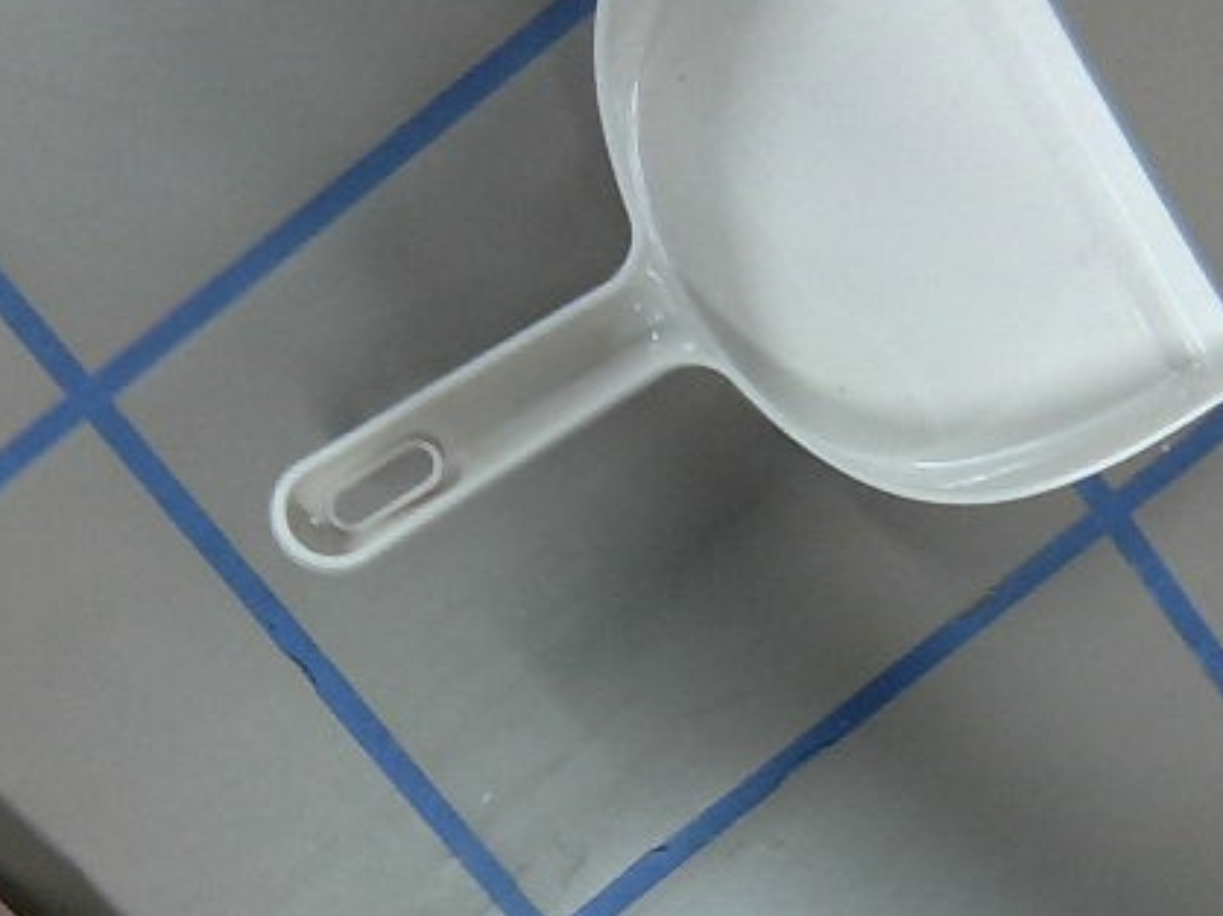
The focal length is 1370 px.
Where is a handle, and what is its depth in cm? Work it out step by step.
Location: (490, 417)
Edges: (280, 543), (671, 303)
Size in the image = sqrt((671 - 280)^2 + (543 - 303)^2) = 459 px
Real size: about 14.1 cm
Distance from the camera = focal length * real size / size in the image = 1370 * 14.1 / 459 = 42.1 cm
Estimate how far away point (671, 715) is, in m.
0.47
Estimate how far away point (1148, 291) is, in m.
0.46
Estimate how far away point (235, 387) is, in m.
0.44
